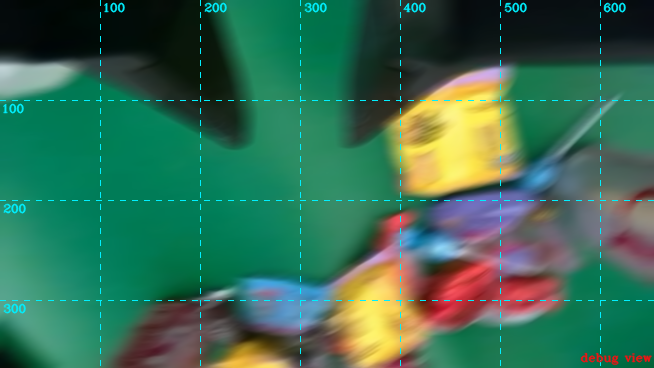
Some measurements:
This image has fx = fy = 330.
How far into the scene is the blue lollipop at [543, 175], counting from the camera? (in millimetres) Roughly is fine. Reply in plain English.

The estimated depth of the blue lollipop at [543, 175] from the camera is 225 millimeters.

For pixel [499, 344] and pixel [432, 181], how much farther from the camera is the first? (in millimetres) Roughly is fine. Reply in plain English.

Subtracting the depth of pixel [432, 181] from that of pixel [499, 344] gives 65 millimeters.

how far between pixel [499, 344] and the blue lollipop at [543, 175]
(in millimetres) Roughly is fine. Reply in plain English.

From pixel [499, 344] to the blue lollipop at [543, 175] it is 168 millimeters.

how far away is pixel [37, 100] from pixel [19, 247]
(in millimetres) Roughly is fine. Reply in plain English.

Pixel [19, 247] and pixel [37, 100] are 127 millimeters apart.

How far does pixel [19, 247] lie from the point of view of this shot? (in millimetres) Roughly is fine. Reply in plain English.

The depth of pixel [19, 247] is 267 millimeters.

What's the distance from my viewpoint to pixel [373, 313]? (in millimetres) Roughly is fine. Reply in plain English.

As far as I can tell, pixel [373, 313] is 243 millimeters from the camera.

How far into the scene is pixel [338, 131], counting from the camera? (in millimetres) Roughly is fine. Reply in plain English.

The distance between the camera and pixel [338, 131] comes out to 234 millimeters.

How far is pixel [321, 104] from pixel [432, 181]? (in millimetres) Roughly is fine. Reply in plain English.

The Euclidean distance from pixel [321, 104] to pixel [432, 181] measures 94 millimeters.

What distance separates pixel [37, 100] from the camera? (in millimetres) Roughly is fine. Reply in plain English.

The estimated depth of pixel [37, 100] from the camera is 228 millimeters.

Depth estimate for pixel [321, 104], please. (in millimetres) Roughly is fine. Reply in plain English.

Measured from the camera, pixel [321, 104] is 228 millimeters away.

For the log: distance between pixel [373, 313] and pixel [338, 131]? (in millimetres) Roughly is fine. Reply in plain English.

The vector from pixel [373, 313] to pixel [338, 131] has a length of 135 millimeters.

